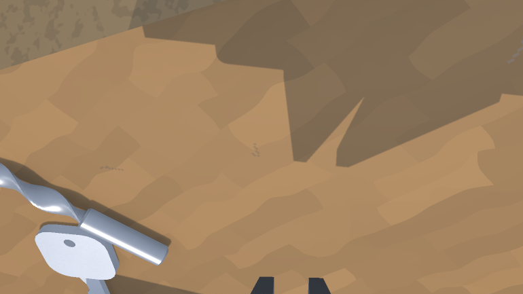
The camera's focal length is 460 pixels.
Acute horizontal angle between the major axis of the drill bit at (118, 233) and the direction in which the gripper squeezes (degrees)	35
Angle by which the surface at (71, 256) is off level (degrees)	0
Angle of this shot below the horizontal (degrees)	48
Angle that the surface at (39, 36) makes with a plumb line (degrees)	48
